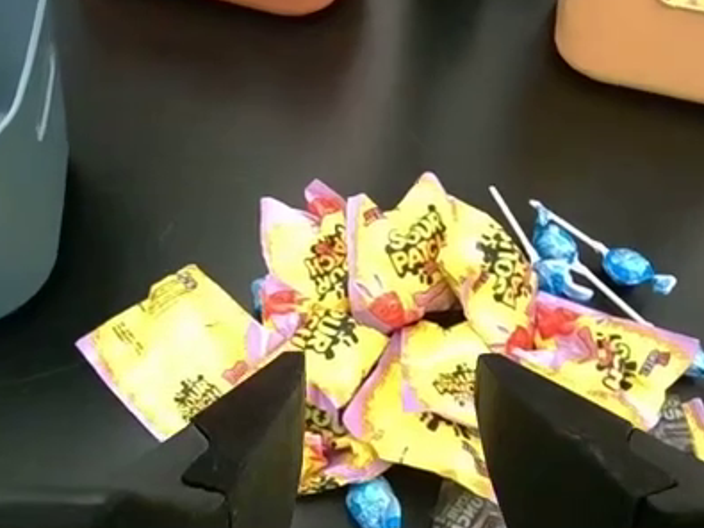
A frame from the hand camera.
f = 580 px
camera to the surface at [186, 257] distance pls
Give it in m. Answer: 0.323 m.
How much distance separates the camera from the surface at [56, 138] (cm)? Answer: 29.2 cm.
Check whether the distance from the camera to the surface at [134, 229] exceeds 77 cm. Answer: No.
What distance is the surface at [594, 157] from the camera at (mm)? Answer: 407 mm.
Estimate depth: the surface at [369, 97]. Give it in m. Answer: 0.424 m.
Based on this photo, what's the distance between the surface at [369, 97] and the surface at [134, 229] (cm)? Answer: 19.5 cm.
